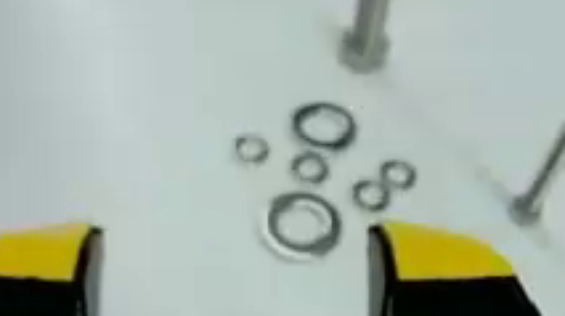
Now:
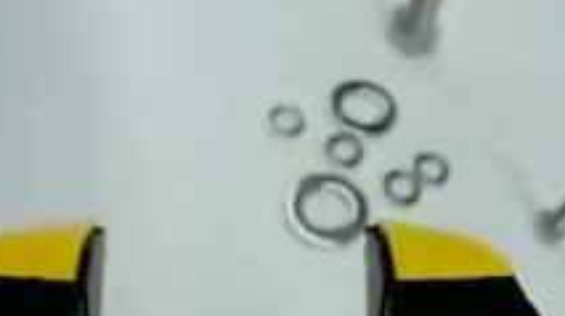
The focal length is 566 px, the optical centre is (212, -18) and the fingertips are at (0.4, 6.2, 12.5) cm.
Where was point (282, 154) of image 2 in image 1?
[250, 179]
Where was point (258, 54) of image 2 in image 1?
[217, 86]
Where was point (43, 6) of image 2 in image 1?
[6, 66]
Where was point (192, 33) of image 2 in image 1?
[151, 76]
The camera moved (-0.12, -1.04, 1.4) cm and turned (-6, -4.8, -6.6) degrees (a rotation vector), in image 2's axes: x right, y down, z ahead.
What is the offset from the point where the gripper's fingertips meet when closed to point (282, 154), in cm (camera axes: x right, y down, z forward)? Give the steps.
Same point in image 1: (250, 179)
Lens distortion: small
Without the rotation = (250, 179) rotated by (6, 4.8, 6.6) degrees = (277, 122)
Disparity in y = 122 - 154 = -32 px
Pixels from centre = 122 - (-18) = 140 px
Depth = (focal length * move down - pixels from centre * move ahead) / disparity = (566 * (-1.04) - 140 * 1.4) / (-32) = (-588.64 - 196) / (-32) = -784.64 / (-32) = 24.5 cm
Right of the camera: about 3.1 cm
Down from the camera: about 7.8 cm
From the fingertips = (right, down, depth) - fingertips = (3.1, 7.8, 24.5) - (0.4, 6.2, 12.5) = (2.7, 1.6, 12.0) cm
Would closing now pinch that exact spot? no
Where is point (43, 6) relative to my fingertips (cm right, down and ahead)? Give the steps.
Same point in image 1: (6, 66)
Lens distortion: too large to triangulate
Estimated depth: about 31.7 cm
Right of the camera: about -9.8 cm
Down from the camera: about 1.4 cm
From the fingertips = (right, down, depth) - fingertips = (-9.8, 1.4, 31.7) - (0.4, 6.2, 12.5) = (-10.2, -4.8, 19.2) cm
Would closing now pinch that exact spot? no
